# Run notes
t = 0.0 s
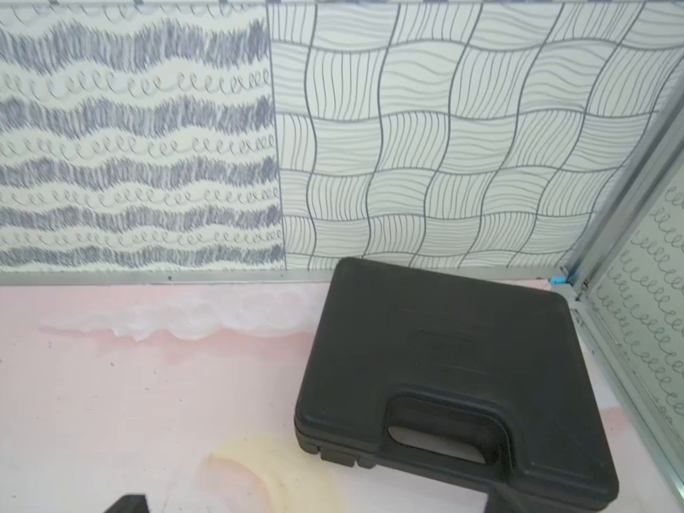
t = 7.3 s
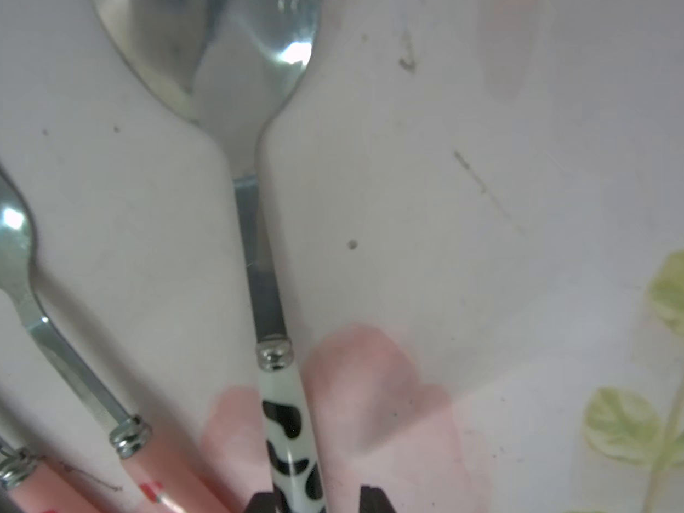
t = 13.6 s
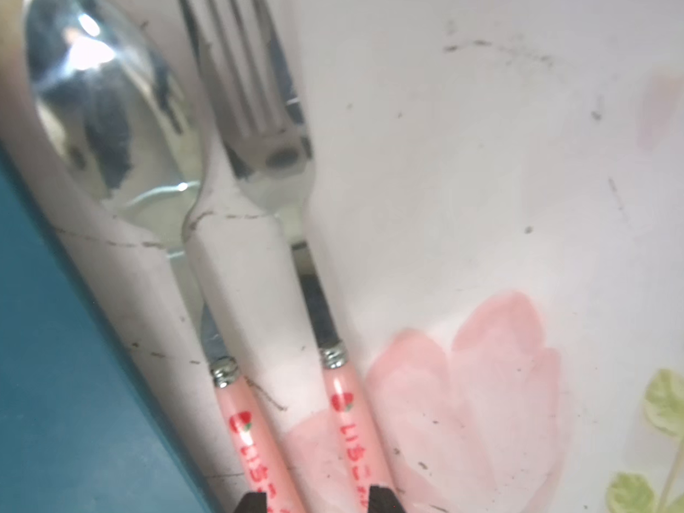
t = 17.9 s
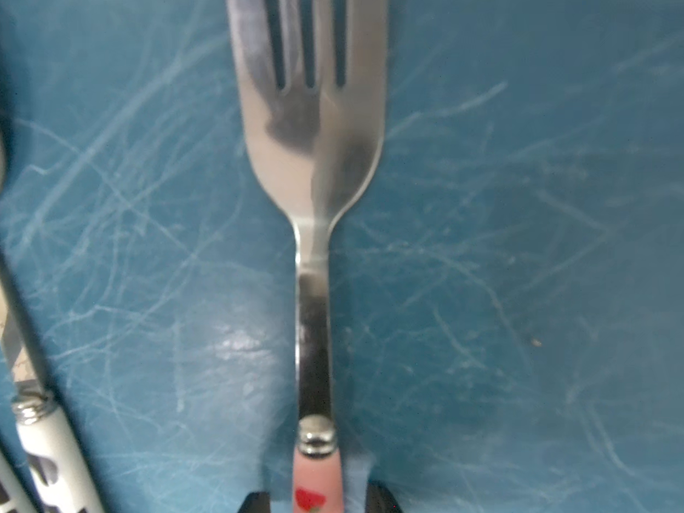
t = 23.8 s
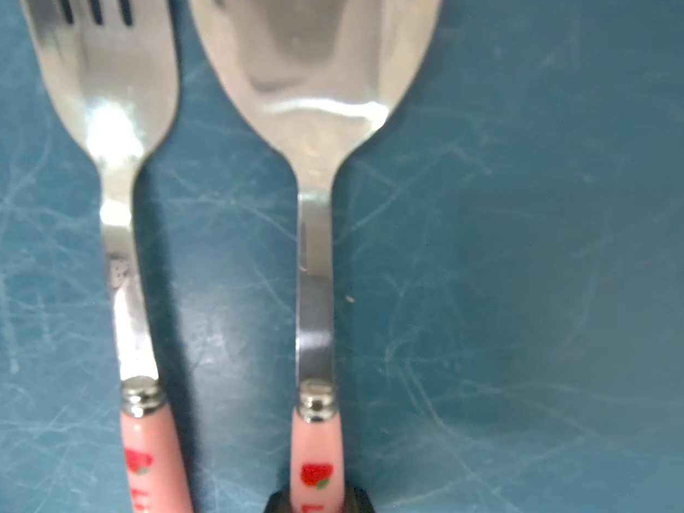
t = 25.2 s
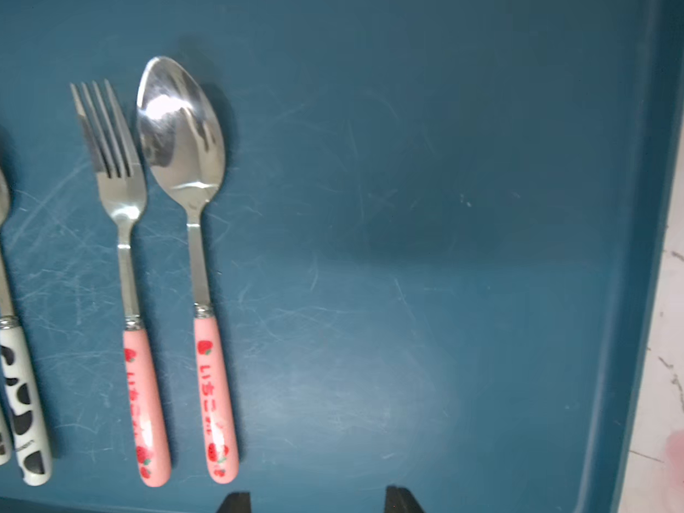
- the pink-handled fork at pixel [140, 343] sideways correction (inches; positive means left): 3.4
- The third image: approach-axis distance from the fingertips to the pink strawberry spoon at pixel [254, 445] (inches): 1.0
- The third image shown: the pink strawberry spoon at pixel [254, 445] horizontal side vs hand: left
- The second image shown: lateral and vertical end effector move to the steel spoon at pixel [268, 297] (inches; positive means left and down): 0.4, -2.0
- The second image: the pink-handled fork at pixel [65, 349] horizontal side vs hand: left
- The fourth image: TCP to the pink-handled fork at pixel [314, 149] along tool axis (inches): 0.4
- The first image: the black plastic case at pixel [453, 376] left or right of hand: right
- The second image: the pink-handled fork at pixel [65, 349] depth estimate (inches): 3.6
